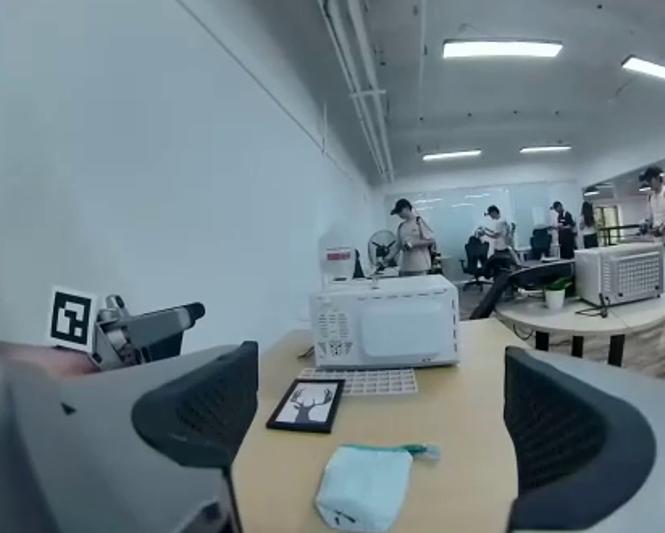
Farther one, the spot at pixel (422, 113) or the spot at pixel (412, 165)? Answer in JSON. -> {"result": "spot at pixel (412, 165)"}
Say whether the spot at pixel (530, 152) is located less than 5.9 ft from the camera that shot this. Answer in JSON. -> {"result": false}
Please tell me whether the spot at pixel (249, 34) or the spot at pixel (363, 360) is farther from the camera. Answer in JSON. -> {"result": "spot at pixel (249, 34)"}
